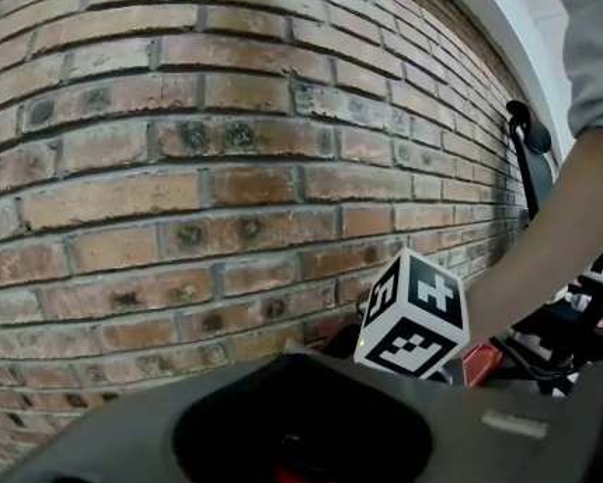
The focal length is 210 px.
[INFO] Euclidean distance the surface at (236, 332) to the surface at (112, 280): 18.1 centimeters
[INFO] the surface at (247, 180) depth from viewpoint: 25.6 centimeters
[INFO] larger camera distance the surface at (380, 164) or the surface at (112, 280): the surface at (380, 164)
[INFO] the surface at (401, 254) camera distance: 17.0 centimeters
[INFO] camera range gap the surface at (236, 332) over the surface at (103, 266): 9.1 centimeters
